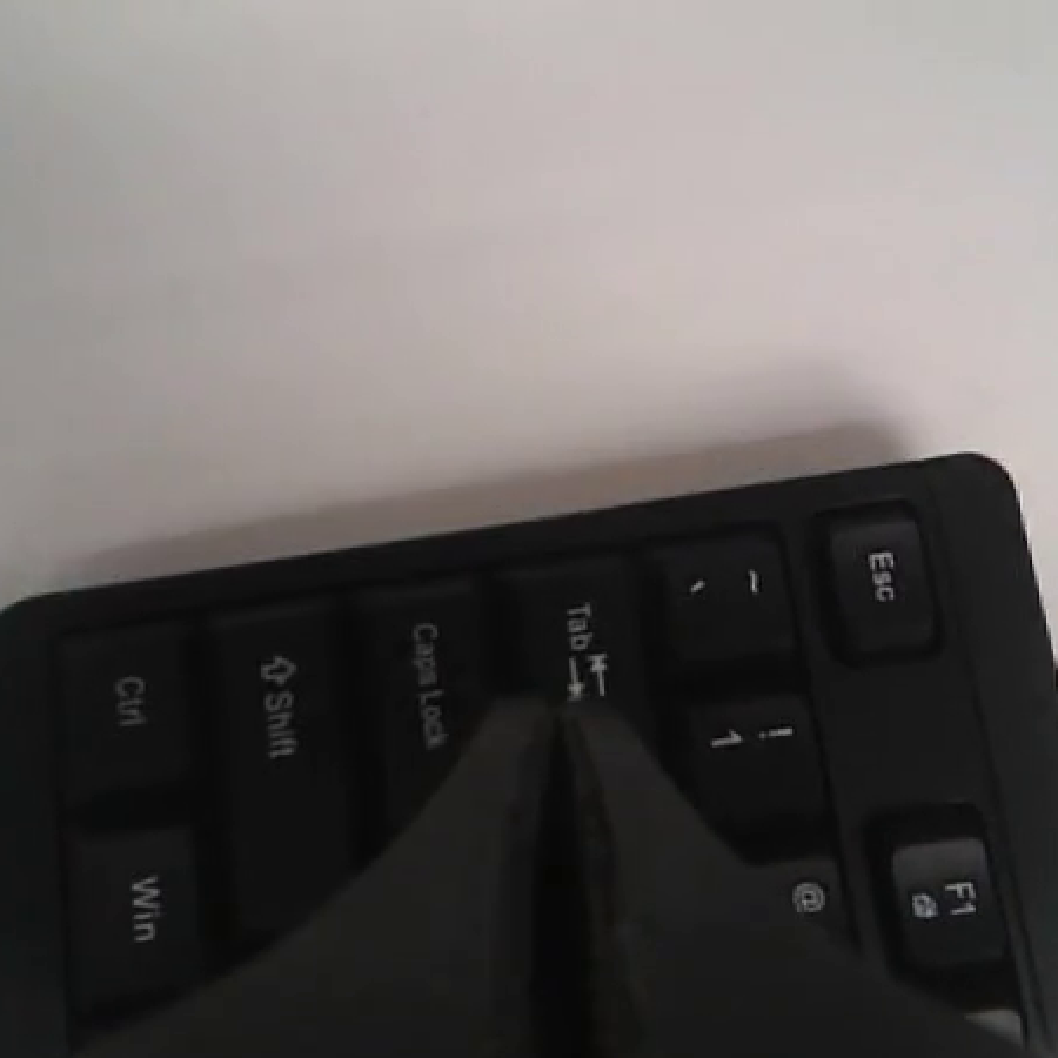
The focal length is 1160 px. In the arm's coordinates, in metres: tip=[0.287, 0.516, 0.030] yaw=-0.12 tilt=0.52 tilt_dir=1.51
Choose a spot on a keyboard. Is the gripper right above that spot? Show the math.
Keyboard: at (196, 751)
Where the gripper would land: (554, 809)
Gap right in the image ≈ -0.044 m
Gap up in the image ≈ 0.007 m
Image right, in the arm's axes = (cos(yaw), sin(yaw)) = (cos(-0.12), sin(-0.12)) = (0.993, -0.120)
Image up, in the arm's axes = (-sin(yaw), cos(yaw)) = (0.120, 0.993)
Move = gap right × image right + gap up × image up = -0.044 × (0.993, -0.120) + 0.007 × (0.120, 0.993) = (-0.043, 0.012) m
Goal = tip + move = (0.287, 0.516) + (-0.043, 0.012) = (0.244, 0.528) m
Distance to move = √((-0.043)² + 0.012²) = 0.045 m
Lined up (within 0.02 m)? 0.045 ≥ 0.02, so no
